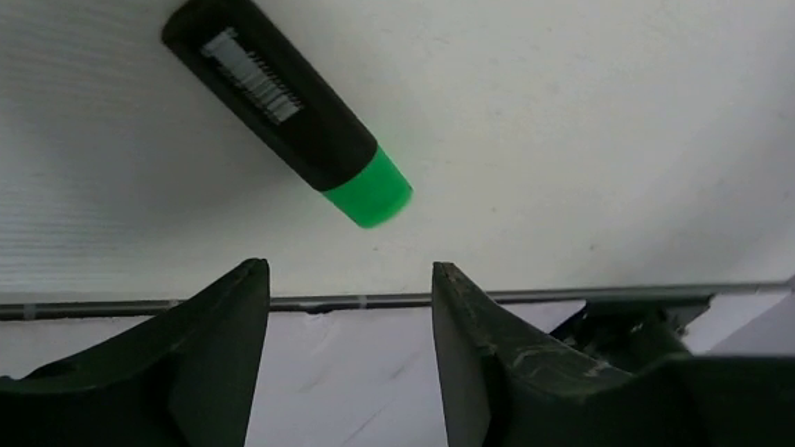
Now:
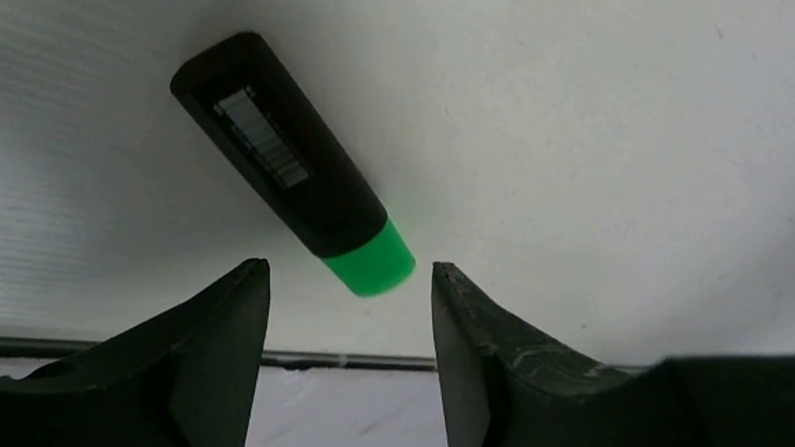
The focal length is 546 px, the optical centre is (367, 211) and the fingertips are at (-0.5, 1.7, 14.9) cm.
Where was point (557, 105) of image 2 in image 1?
[525, 20]
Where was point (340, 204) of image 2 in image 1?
[329, 133]
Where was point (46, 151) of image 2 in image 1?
[59, 116]
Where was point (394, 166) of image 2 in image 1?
[378, 96]
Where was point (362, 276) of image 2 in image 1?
[362, 206]
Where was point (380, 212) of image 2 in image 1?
[369, 140]
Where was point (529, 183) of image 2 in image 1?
[511, 101]
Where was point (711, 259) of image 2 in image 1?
[706, 165]
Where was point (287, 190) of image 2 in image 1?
[279, 124]
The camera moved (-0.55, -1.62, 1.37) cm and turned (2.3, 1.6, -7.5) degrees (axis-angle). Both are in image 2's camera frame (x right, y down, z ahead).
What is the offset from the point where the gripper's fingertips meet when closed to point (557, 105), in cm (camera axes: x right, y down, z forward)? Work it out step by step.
Match in image 1: (525, 20)
Lens distortion: small
Corrected for the turn = (525, 20) rotated by (-2.3, -1.6, 7.5) degrees = (528, 66)
Disparity in y = 66 - 105 = -39 px
Pixels from centre = 66 - 211 = -145 px
Depth = (focal length * move down - pixels from centre * move ahead) / disparity = (546 * (-1.62) - (-145) * 1.37) / (-39) = (-884.52 - (-198.65)) / (-39) = -685.87 / (-39) = 17.6 cm
Right of the camera = (x - centre x) * depth / focal length = (557 - 367) * 17.6 / 546 = 6.1 cm
Down from the camera = (y - centre y) * depth / focal length = (105 - 211) * 17.6 / 546 = -3.4 cm
From the fingertips = (right, down, depth) - fingertips = (6.1, -3.4, 17.6) - (-0.5, 1.7, 14.9) = (6.6, -5.1, 2.7) cm
Between the fingers? no
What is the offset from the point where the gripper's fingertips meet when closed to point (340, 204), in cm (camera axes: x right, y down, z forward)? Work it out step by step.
Match in image 1: (329, 133)
Lens distortion: small
Corrected for the turn = (329, 133) rotated by (-2.3, -1.6, 7.5) degrees = (323, 150)
Disparity in y = 150 - 204 = -54 px
Pixels from centre = 150 - 211 = -61 px
Depth = (focal length * move down - pixels from centre * move ahead) / disparity = (546 * (-1.62) - (-61) * 1.37) / (-54) = (-884.52 - (-83.57)) / (-54) = -800.95 / (-54) = 14.8 cm
Right of the camera = (x - centre x) * depth / focal length = (340 - 367) * 14.8 / 546 = -0.7 cm
Down from the camera = (y - centre y) * depth / focal length = (204 - 211) * 14.8 / 546 = -0.2 cm
From the fingertips = (right, down, depth) - fingertips = (-0.7, -0.2, 14.8) - (-0.5, 1.7, 14.9) = (-0.2, -1.9, -0.1) cm
Between the fingers? maybe
